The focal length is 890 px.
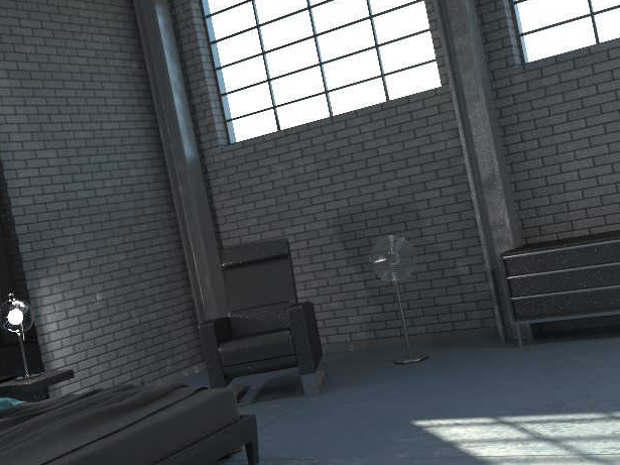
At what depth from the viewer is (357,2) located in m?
7.64

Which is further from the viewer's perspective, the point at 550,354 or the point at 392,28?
the point at 392,28

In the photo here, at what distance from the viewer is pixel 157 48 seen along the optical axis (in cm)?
822

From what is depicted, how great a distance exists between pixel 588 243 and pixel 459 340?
1.49m

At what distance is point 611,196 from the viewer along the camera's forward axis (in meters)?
6.63

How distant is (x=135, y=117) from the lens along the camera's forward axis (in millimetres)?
8082

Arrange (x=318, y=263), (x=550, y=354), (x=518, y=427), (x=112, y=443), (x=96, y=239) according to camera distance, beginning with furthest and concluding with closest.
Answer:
(x=318, y=263)
(x=96, y=239)
(x=550, y=354)
(x=518, y=427)
(x=112, y=443)

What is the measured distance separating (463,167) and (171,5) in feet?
10.5

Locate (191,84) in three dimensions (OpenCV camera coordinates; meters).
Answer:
(-1.12, -1.39, 8.35)

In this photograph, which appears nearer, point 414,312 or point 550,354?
point 550,354

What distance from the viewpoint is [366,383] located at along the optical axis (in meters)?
6.24

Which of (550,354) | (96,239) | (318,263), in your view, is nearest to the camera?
(550,354)

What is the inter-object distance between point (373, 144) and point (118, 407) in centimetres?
384

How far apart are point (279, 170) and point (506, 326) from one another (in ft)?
7.90

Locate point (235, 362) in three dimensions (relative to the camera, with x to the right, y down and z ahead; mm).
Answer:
(-521, 906, 6202)

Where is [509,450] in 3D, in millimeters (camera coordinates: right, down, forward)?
(897, 985, 4130)

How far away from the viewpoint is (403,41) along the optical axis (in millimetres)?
7479

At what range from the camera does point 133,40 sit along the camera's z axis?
823cm

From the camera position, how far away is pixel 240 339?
6237 millimetres

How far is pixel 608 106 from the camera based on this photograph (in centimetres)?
657

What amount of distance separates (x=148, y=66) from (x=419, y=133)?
264cm

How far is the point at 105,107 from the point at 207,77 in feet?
3.45
